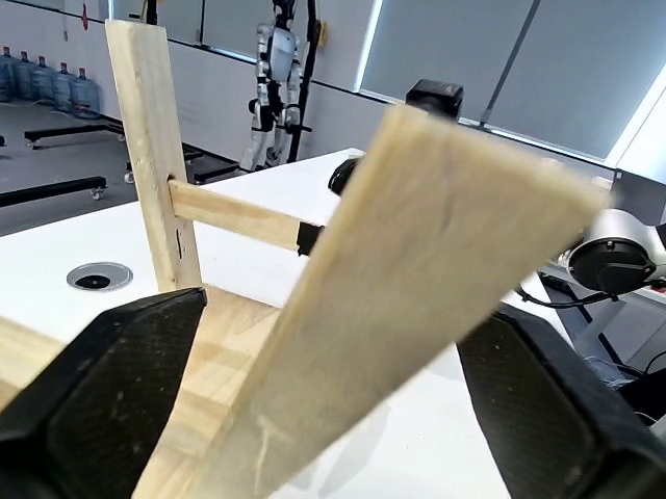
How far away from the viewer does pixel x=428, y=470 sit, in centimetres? Close to 25.6 cm.
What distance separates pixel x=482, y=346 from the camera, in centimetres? Close to 7.0 cm.
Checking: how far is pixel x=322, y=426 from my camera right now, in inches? I'd say 3.9 in.
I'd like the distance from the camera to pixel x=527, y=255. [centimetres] Somewhere near 6.5 cm.
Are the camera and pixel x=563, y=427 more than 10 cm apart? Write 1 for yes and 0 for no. 0
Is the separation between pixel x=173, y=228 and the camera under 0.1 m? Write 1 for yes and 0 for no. 0
